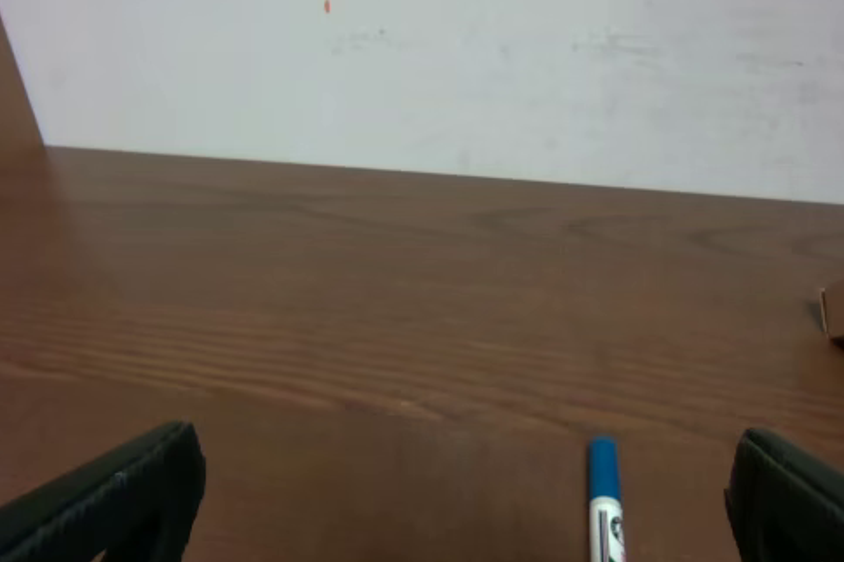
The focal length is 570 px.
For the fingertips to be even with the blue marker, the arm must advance 11.0 cm.
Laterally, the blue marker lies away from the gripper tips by 6.7 cm to the right.
